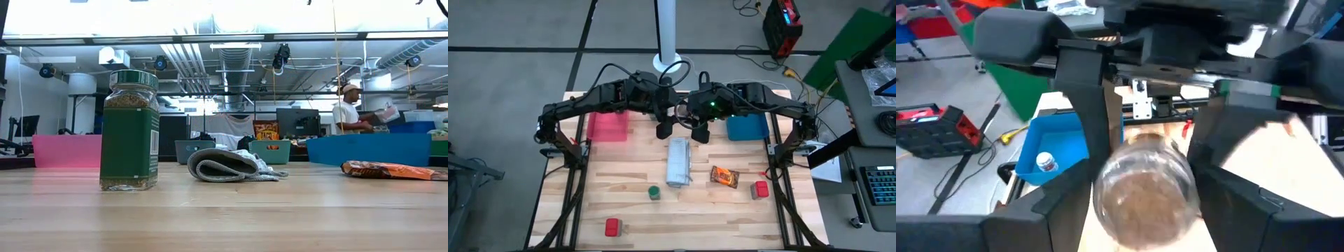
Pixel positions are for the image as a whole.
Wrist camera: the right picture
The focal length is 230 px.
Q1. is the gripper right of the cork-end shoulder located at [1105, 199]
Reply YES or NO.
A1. YES

